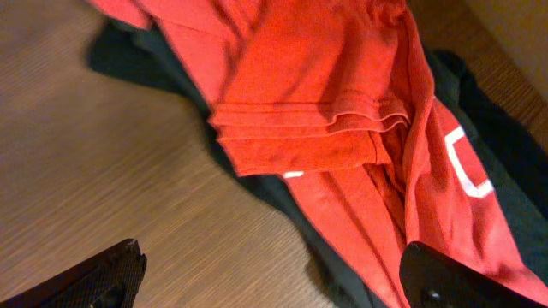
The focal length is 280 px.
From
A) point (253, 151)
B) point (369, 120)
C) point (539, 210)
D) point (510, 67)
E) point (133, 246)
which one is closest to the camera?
point (133, 246)

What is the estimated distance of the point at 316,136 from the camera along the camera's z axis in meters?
0.179

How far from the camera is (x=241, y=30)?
17.4 cm

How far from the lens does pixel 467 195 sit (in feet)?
0.618

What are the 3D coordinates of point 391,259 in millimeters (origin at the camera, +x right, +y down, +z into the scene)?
(80, 71, 183)

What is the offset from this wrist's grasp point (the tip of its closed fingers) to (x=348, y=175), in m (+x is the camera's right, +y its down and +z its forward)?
(0.051, -0.020, 0.088)

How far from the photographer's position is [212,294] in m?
0.206

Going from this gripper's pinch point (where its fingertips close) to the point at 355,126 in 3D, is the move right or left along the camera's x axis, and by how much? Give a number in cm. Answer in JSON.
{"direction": "right", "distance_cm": 5.0}

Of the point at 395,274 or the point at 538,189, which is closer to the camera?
the point at 395,274

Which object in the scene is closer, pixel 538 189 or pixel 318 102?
pixel 318 102

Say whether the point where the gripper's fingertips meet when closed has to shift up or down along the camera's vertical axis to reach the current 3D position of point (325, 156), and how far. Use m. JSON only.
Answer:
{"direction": "up", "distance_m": 0.032}

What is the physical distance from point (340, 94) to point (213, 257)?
5.84 inches

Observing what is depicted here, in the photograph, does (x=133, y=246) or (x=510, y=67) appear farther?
(x=510, y=67)

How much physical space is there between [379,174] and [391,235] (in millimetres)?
41

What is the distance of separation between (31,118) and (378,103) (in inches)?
9.90

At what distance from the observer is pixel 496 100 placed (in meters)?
0.251

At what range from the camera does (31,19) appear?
8.60 inches

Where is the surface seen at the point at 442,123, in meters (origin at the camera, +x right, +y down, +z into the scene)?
(0.117, -0.020, 0.189)

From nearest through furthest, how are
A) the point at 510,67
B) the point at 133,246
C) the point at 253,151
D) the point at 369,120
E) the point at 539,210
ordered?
the point at 133,246 → the point at 369,120 → the point at 253,151 → the point at 539,210 → the point at 510,67

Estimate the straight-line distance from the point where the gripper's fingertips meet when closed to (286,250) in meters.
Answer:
0.128

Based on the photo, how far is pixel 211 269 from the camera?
0.682 ft

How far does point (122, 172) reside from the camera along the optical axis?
211 millimetres

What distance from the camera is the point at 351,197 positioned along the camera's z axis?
18.4 cm

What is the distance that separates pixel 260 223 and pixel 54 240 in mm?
150

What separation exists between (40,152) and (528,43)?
414mm

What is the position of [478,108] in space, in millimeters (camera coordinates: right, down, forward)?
(171, -37, 228)

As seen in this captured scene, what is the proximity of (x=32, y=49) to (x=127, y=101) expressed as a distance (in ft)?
0.276
